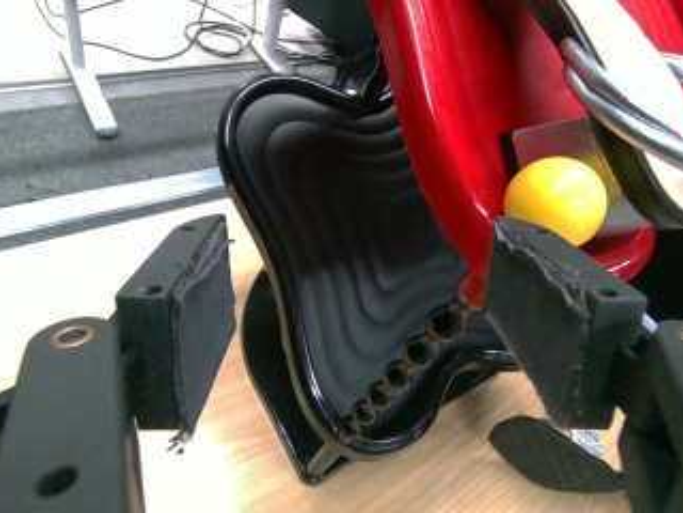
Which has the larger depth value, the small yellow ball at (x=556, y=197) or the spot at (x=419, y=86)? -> spot at (x=419, y=86)
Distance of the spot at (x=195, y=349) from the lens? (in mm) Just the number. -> 84
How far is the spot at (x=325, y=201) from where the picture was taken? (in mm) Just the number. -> 367
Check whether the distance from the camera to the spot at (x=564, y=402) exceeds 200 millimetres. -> Nope
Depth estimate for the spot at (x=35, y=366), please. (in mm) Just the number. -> 62
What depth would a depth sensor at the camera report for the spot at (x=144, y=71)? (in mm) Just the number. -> 1710
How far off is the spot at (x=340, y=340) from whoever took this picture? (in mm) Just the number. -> 349
